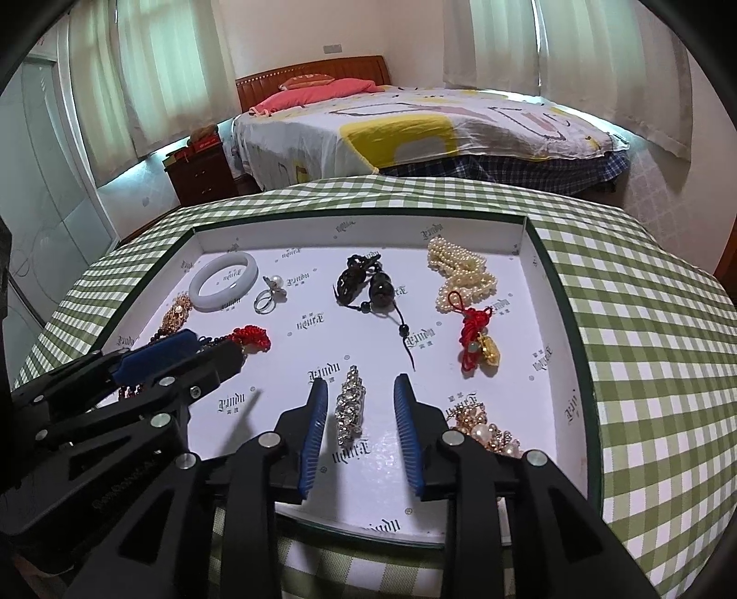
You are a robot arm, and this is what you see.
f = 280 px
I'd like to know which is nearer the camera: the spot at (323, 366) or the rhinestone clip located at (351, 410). The rhinestone clip located at (351, 410)
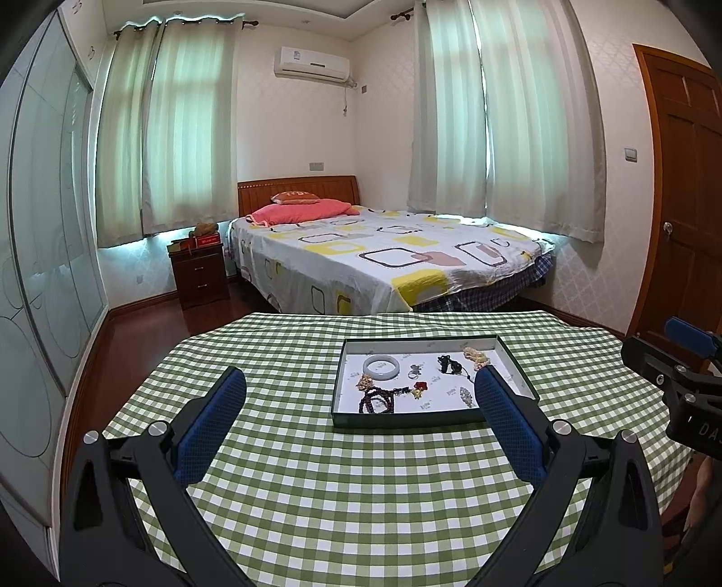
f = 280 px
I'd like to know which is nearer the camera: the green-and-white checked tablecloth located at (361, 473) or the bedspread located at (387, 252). The green-and-white checked tablecloth
